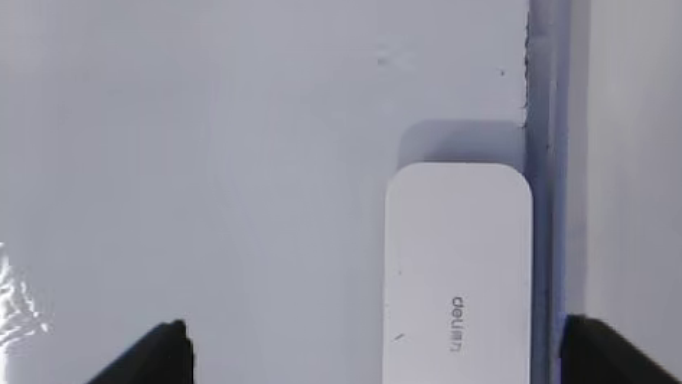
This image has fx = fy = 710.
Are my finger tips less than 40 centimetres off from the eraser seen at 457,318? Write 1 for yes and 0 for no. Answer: 1
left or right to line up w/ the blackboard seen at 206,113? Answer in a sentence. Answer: Pretty sure it's left.
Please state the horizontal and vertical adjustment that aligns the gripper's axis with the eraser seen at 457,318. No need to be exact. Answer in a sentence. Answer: It's 4 centimetres right and 9 centimetres down in the gripper's frame.
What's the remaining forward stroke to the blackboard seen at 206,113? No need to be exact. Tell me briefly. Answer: 22 centimetres or so.
